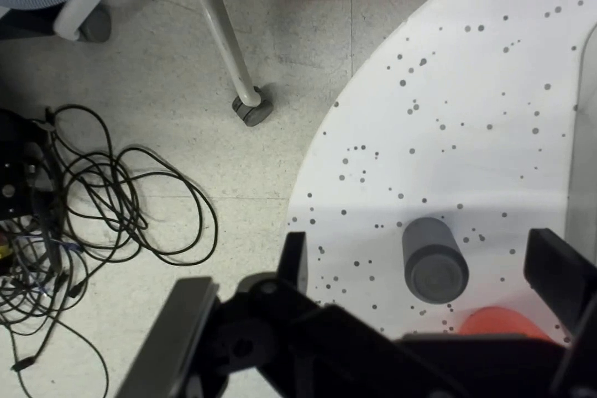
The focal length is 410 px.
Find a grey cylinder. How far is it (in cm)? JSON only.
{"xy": [434, 261], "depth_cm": 17.4}
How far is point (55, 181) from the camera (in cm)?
88.8
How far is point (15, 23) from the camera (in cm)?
72.5
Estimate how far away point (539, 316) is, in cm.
23.0
